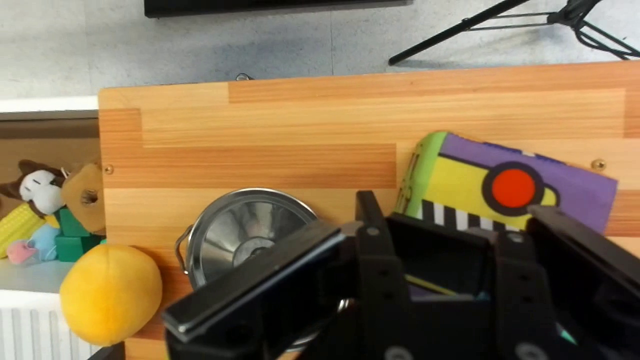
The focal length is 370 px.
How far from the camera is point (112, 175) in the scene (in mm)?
286

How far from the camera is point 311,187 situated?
0.260 metres

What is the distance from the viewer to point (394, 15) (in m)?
0.804

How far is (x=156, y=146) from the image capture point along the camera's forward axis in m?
0.277

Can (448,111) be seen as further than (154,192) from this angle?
No

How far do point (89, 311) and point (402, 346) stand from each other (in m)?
0.233

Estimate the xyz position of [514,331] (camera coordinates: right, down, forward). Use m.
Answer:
(0.039, 0.030, 0.074)

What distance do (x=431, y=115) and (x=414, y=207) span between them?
0.213 feet

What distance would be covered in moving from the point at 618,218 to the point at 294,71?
72.4cm

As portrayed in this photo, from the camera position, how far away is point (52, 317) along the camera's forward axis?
12.16 inches

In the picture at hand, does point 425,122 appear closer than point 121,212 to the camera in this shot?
Yes

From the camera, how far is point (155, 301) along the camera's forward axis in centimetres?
26.3

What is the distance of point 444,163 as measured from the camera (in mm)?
216

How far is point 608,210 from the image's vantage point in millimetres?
204

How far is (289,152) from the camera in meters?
0.260

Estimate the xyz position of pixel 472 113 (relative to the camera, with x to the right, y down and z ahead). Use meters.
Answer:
(0.098, -0.043, 0.237)

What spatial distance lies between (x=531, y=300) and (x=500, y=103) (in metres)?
0.182

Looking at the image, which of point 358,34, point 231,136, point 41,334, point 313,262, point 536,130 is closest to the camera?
point 313,262

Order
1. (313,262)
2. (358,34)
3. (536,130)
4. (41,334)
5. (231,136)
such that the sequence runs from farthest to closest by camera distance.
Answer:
1. (358,34)
2. (41,334)
3. (231,136)
4. (536,130)
5. (313,262)

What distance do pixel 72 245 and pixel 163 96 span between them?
0.708 feet

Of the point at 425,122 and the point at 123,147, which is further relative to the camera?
the point at 123,147

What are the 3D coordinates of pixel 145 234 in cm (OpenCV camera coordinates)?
(-13.5, 4.1, 28.5)

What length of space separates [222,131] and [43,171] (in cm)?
22.8
